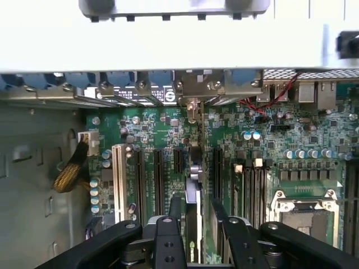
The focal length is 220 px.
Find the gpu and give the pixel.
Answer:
(191,171)

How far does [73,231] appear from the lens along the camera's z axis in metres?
0.212

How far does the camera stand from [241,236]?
0.089 metres

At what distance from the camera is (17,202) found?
14.2 centimetres

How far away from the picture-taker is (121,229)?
9.6 centimetres

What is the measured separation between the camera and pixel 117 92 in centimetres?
12.4

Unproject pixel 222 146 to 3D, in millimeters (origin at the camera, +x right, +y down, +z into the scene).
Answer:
(45, 9, 232)

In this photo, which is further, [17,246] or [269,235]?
[17,246]

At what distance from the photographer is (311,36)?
77 mm

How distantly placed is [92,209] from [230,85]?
7.57 inches

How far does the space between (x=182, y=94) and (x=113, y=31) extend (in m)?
0.054

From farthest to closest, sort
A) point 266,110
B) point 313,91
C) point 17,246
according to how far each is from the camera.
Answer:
1. point 266,110
2. point 313,91
3. point 17,246

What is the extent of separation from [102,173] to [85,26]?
17.9cm

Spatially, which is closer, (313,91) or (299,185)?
(313,91)

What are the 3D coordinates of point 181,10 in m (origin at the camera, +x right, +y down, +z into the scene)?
(0.003, -0.137, 0.237)

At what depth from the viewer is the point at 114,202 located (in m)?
0.224

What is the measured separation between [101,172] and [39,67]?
17.1 centimetres

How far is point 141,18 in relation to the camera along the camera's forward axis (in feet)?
0.790
